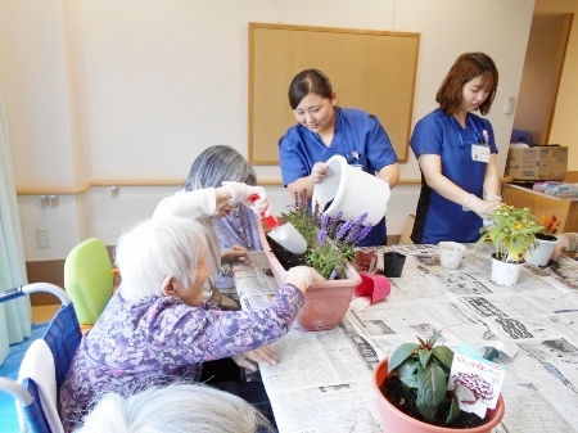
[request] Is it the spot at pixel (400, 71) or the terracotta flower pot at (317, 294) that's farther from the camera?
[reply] I'd go with the spot at pixel (400, 71).
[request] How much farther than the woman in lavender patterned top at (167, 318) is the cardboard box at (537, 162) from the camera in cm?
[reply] Looks like 272 cm.
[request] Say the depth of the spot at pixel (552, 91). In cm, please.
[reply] About 495 cm from the camera.
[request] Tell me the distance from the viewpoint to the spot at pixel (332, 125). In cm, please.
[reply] It's 232 cm away.
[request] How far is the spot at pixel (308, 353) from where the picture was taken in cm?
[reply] Estimated at 149 cm.
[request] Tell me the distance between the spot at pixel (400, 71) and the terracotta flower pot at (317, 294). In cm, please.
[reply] About 248 cm apart.
